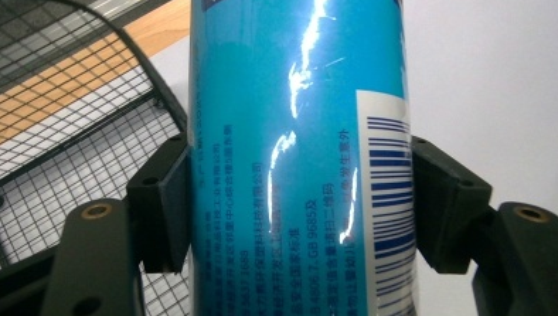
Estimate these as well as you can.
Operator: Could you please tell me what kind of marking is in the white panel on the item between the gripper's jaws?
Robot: The white panel has a barcode made of dark blue stripes.
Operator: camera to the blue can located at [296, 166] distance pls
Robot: 0.068 meters.
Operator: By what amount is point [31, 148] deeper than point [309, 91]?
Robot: 0.241 meters.
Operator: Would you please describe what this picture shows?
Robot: A black gripper holds a shiny blue cylindrical container printed with Chinese text and a barcode, with a black wire mesh item to the left and a pale surface behind it.
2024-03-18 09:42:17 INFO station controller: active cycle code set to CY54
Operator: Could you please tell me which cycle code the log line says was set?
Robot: The log line says the active cycle code was set to CY54.
